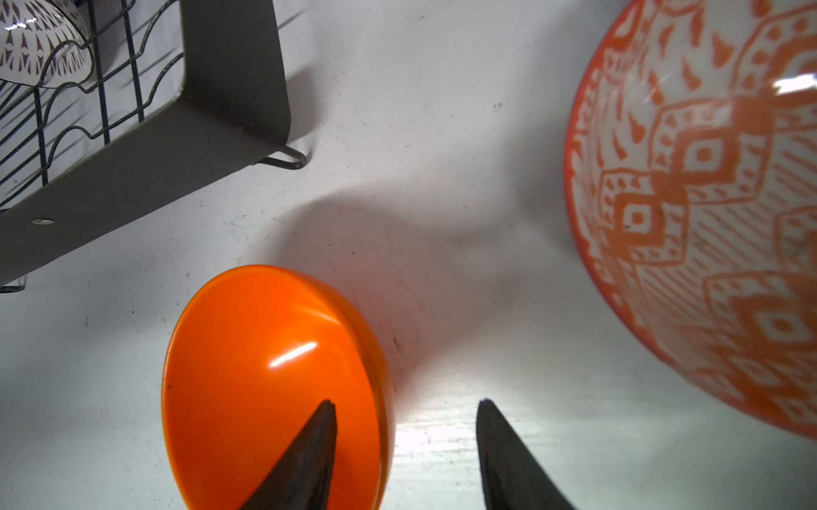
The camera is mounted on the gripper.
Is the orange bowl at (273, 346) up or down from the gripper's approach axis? down
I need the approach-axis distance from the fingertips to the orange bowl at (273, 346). 5.3 cm
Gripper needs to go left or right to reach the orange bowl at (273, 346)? left
